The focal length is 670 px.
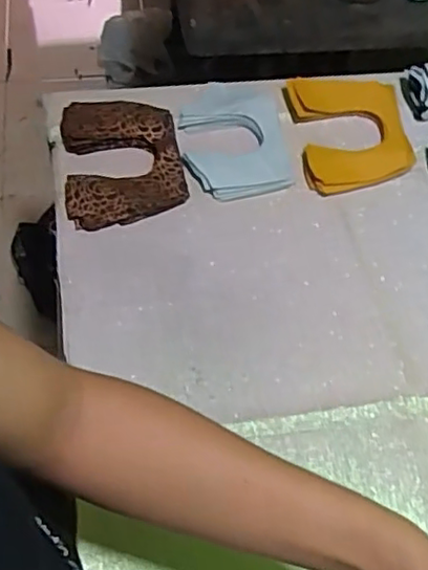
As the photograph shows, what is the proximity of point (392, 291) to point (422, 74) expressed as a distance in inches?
11.14

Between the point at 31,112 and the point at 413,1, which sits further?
the point at 31,112

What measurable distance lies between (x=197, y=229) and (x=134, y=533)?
1.041ft

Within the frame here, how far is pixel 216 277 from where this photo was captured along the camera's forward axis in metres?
0.714

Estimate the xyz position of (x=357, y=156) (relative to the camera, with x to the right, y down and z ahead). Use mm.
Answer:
(169, -153, 797)

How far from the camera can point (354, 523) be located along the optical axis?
366 mm

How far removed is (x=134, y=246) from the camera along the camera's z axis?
0.716 m

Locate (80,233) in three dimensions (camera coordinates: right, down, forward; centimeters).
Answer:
(-14.6, -5.7, 71.9)

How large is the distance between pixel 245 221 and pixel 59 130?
249 mm

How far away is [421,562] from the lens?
353 mm

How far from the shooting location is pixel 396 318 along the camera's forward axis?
712mm

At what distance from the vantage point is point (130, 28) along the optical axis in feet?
5.805

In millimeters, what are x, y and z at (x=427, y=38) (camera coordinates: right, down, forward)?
(304, -354, 954)

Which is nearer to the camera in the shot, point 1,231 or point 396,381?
point 396,381

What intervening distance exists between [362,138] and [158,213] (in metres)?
0.266

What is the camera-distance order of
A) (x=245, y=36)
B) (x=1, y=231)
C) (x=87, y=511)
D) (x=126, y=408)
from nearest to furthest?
(x=126, y=408), (x=87, y=511), (x=245, y=36), (x=1, y=231)

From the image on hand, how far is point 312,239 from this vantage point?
0.754 metres

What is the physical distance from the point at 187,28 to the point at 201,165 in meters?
0.259

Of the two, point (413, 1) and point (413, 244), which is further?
point (413, 1)

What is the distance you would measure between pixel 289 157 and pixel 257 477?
485 mm

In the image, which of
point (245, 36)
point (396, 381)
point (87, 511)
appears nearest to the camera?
point (87, 511)

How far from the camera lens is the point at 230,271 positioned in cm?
71.8

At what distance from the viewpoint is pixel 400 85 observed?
84.0 centimetres
